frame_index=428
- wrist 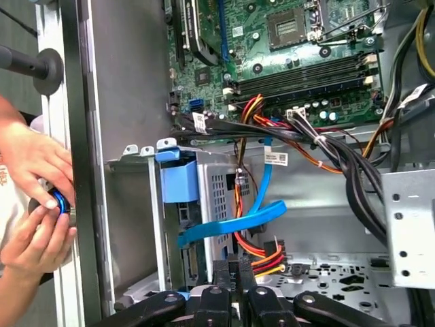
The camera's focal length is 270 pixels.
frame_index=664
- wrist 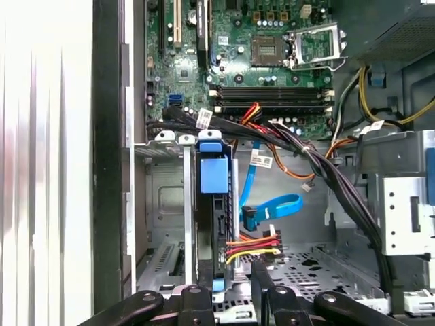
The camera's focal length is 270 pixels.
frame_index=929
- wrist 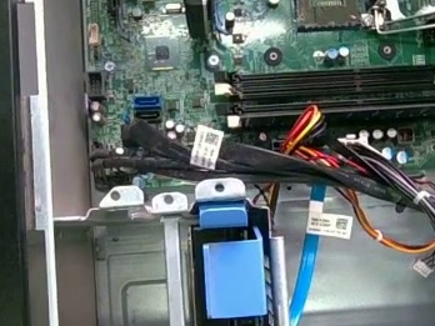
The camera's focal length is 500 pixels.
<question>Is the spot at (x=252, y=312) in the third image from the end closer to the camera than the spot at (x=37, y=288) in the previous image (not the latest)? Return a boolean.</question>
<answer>True</answer>
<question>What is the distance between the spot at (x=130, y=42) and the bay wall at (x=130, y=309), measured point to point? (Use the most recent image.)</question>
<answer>172 mm.</answer>
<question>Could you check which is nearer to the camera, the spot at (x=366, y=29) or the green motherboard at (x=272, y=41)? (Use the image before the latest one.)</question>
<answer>The spot at (x=366, y=29).</answer>
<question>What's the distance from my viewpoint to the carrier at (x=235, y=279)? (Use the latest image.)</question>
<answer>169 mm.</answer>
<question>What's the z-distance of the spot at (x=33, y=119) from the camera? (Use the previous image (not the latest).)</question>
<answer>353 mm.</answer>
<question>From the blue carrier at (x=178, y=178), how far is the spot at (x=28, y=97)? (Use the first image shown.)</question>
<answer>2034 mm.</answer>
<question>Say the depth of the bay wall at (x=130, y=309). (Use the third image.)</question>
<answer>315 mm.</answer>
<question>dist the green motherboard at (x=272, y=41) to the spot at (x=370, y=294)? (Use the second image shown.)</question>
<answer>308 mm.</answer>
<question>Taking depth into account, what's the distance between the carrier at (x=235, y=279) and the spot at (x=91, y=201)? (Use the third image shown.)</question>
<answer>165 mm.</answer>
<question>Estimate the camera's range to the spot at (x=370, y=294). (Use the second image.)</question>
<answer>230 mm.</answer>
